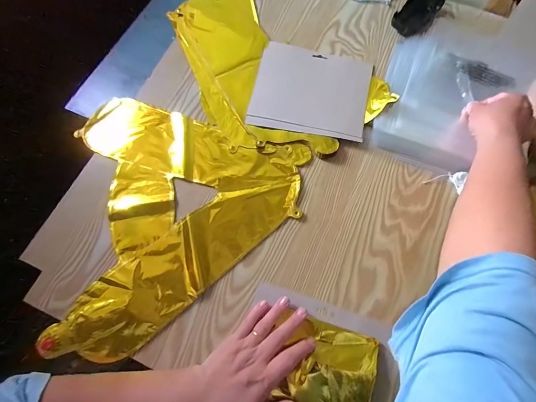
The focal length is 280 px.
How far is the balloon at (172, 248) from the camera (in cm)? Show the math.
Opposite edges: (146, 104), (94, 362)
Actual size ≈ 38.8 cm
Size in pixels = sqrt((146 - 94)^2 + (362 - 104)^2) = 263 px
Depth = focal length * actual size / size in pixels = 280 * 38.8 / 263 = 41.3 cm
